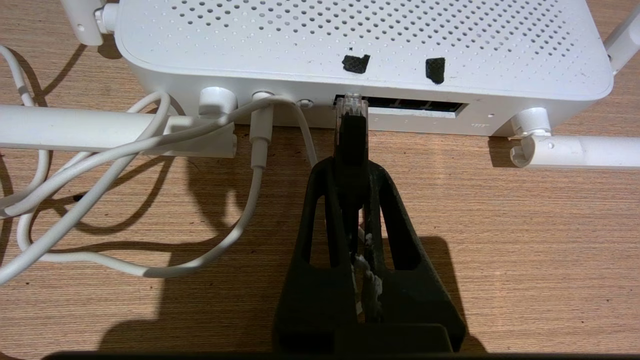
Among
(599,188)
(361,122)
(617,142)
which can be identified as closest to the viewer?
(361,122)

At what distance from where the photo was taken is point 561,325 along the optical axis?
0.436 feet

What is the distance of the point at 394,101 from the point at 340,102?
0.029 meters

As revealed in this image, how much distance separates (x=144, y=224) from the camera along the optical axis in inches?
4.89

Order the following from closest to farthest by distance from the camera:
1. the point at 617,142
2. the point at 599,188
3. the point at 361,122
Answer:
the point at 361,122 < the point at 617,142 < the point at 599,188

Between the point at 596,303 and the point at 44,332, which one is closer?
the point at 44,332

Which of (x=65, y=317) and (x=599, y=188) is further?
(x=599, y=188)

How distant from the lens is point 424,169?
0.491ft

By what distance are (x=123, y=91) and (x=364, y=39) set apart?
0.105m

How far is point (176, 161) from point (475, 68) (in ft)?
0.408

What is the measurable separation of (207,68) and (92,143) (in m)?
0.045

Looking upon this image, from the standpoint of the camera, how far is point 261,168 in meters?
0.116

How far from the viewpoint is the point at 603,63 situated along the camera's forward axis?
12.9 cm

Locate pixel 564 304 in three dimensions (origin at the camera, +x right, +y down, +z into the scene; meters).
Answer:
(0.103, 0.051, 0.136)

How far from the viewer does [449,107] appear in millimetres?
135

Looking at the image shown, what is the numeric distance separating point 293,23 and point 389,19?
3.7 cm

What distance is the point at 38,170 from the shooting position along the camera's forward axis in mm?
122

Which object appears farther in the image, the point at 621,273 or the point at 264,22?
the point at 621,273

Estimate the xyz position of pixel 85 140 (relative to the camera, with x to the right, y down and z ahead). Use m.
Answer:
(-0.076, -0.014, 0.104)

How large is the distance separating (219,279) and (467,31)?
5.32 inches

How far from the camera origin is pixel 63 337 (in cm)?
10.8

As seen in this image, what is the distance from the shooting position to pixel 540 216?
0.149m

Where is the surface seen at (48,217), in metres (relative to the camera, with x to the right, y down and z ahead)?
(-0.102, 0.012, 0.121)
